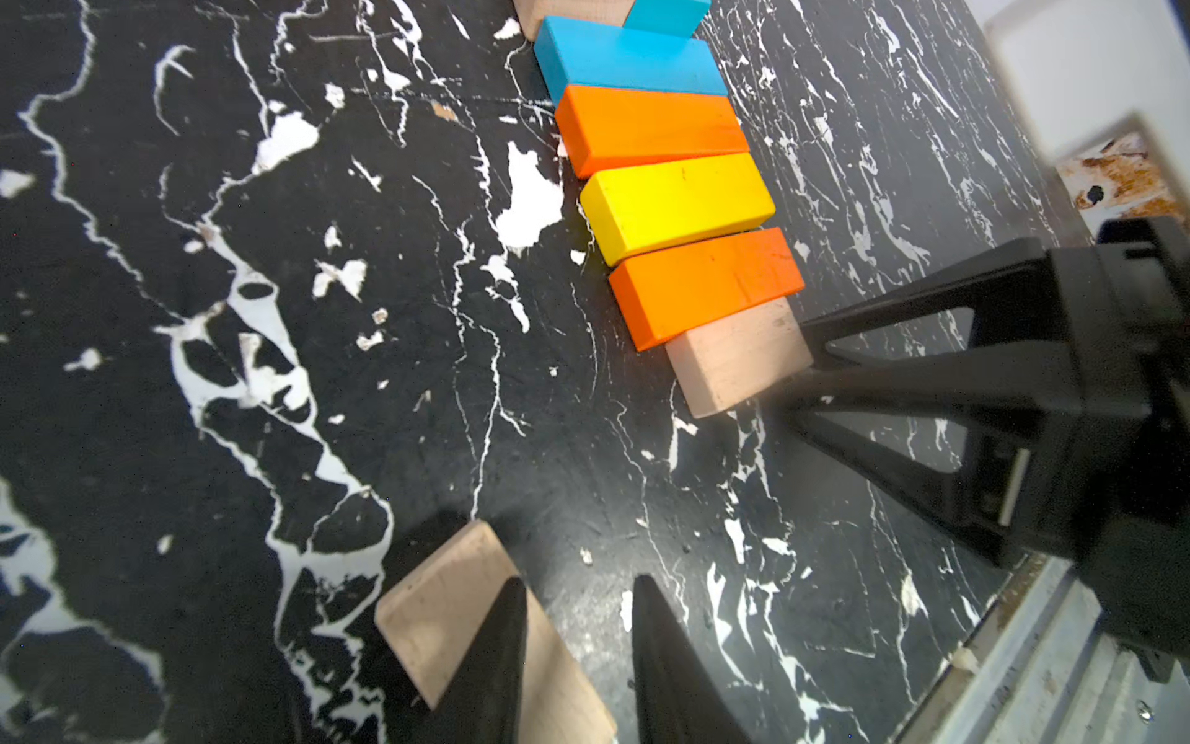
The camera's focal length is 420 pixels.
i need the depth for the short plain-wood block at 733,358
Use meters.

0.153

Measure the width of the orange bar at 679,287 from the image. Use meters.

0.029

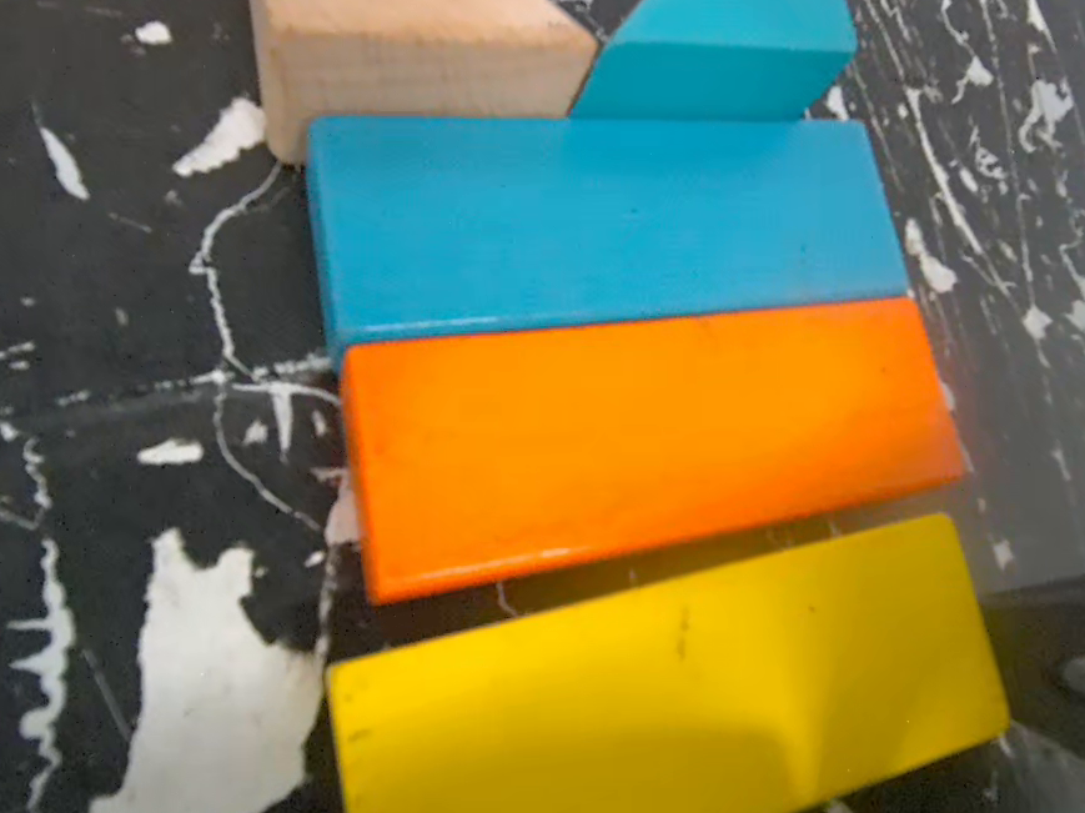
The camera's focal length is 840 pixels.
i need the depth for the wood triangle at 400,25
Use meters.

0.099

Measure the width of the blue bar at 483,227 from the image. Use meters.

0.028

